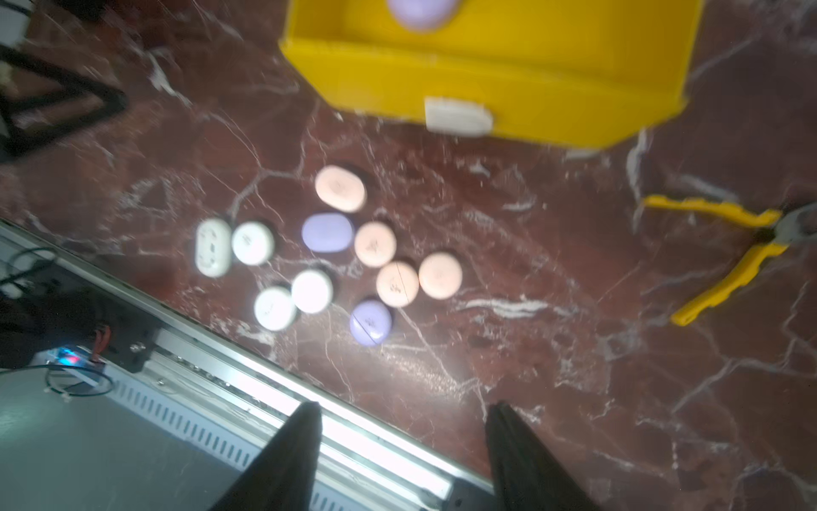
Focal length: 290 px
I want to know the distance between the gripper fingertips and the pliers. Use cm. Round it. Answer in JSON.
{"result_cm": 40}
